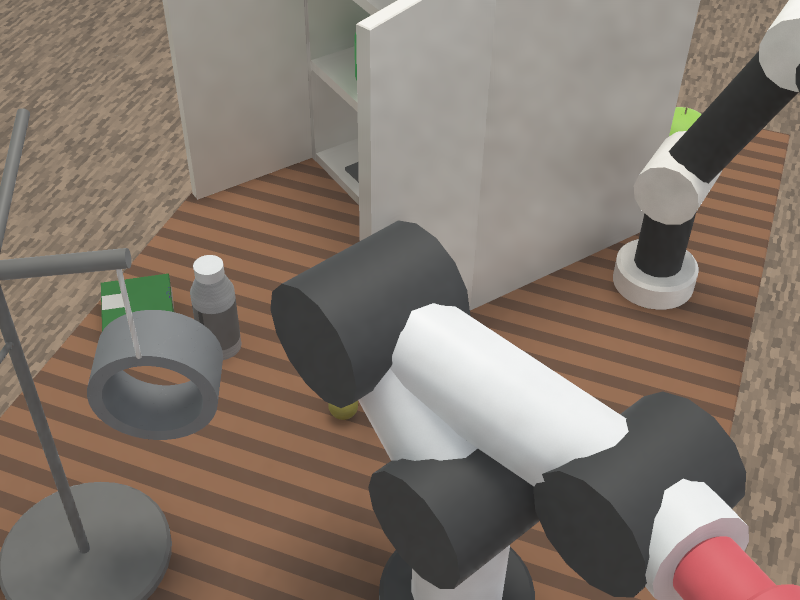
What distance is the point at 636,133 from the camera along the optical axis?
116.1 centimetres

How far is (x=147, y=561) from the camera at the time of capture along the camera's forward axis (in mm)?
934

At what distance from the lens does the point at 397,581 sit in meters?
0.900

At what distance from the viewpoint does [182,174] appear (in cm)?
268.8

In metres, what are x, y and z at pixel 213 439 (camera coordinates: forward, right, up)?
(1.051, -0.186, -0.139)

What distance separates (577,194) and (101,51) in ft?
7.552

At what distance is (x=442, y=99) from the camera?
0.920 m

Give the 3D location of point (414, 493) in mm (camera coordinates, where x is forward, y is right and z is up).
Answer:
(739, 10, -135)

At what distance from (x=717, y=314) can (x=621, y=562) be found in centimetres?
55.3

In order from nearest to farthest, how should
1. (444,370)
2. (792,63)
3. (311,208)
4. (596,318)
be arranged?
(444,370)
(792,63)
(596,318)
(311,208)

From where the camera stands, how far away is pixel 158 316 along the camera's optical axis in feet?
2.626

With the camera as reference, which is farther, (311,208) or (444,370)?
(311,208)

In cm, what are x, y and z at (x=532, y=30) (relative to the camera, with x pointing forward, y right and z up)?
(97.2, 12.2, 24.8)

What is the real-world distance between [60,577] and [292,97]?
647 millimetres

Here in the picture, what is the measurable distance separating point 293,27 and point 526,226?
36.9cm

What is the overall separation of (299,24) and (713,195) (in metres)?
0.561

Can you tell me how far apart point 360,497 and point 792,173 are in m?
2.082

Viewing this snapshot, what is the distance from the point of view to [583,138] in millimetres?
1113

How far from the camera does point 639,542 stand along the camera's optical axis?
0.679 m

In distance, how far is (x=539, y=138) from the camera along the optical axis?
3.517ft

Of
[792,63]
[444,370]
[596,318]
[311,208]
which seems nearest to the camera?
[444,370]

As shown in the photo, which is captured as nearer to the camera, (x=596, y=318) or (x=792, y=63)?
(x=792, y=63)
